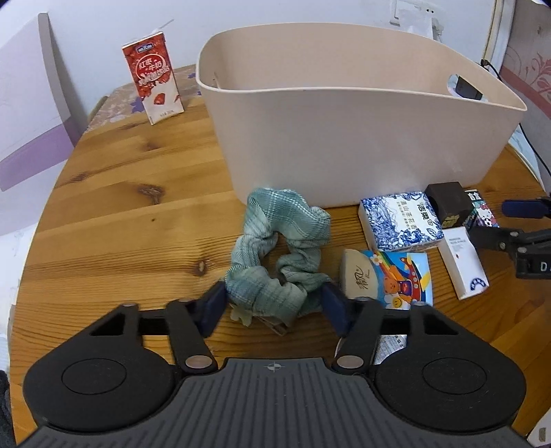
What's the z-distance of the dark brown box located at 448,202 from the camera? Report lengths in centimetres. -> 17.7
Determine whether the white box located at 465,262 or the red milk carton located at 153,76 is closer to the camera. -> white box
Check whether the distance from the camera to the cartoon bear tissue pack located at 396,279 is below 30 centimetres. Answer yes or no. -> yes
I want to know how far the blue-and-white patterned box located at 399,221 is from the camera. Report lengths in centimetres. -> 17.9
Does the camera see the beige storage bin located at 344,138 from a shorter distance than the wooden bench located at 121,193? Answer yes or no. -> yes
which is nearer, the surface at 247,78 or the surface at 341,215 -> surface at 341,215
Tell me the distance from the viewpoint to the surface at 84,223. Report lengths in centimetres. -> 22.5
Is the camera closer to the surface at 435,153 than to the surface at 184,77? Answer yes or no. -> yes
